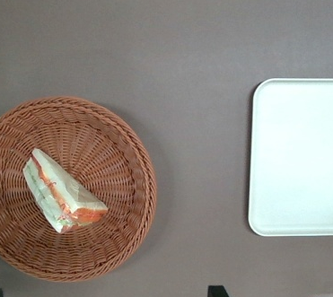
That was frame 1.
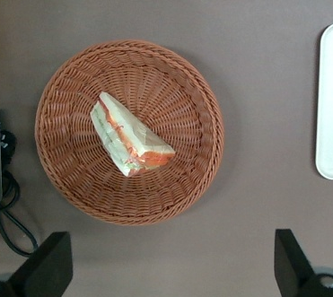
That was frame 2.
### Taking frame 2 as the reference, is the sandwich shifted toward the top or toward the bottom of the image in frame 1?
toward the bottom

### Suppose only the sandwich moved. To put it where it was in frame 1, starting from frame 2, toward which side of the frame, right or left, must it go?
left

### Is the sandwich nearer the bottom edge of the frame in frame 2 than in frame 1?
no

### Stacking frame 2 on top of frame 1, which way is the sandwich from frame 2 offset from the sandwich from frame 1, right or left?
right

